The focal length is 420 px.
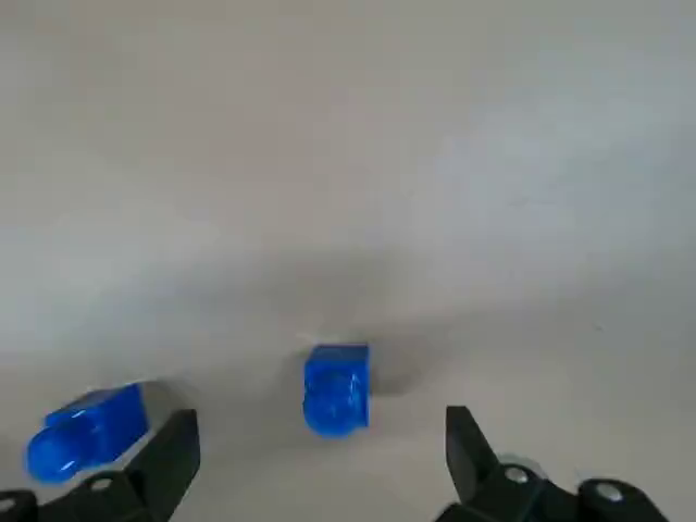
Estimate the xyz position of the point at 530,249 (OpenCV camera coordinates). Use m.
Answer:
(0.103, -0.008, 0.240)

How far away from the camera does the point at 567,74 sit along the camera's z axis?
23.4 centimetres

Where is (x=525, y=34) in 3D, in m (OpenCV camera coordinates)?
(0.099, -0.129, 0.235)

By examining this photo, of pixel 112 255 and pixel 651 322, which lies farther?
pixel 112 255

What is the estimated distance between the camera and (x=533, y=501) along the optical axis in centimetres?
8.6

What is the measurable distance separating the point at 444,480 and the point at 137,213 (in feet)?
0.804

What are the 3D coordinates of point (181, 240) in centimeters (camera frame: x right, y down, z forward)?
(-10.2, -1.3, 25.5)

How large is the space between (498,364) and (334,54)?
0.669 ft

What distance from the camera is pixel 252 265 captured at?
0.829 feet

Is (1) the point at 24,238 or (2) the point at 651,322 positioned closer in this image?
(2) the point at 651,322

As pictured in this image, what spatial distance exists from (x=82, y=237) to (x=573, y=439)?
0.320 m

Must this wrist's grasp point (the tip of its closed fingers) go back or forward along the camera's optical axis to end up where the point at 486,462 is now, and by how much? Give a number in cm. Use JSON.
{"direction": "back", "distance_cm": 5.2}

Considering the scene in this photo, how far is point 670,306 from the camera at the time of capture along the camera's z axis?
0.774ft

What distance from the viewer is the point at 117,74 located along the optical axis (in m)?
0.254

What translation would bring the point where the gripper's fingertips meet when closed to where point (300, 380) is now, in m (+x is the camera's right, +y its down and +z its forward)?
(-0.021, 0.016, 0.098)

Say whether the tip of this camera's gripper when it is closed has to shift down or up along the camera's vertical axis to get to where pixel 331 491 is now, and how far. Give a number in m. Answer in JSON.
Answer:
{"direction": "down", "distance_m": 0.084}

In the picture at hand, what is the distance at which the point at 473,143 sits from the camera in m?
0.240

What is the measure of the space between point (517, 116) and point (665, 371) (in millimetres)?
167

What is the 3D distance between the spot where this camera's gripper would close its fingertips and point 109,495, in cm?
7.8

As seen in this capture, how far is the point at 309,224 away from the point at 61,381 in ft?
0.614

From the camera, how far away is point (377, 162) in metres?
0.244

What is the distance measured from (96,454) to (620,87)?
347 mm

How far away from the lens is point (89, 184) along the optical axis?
0.258m

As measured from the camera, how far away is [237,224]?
0.252 meters
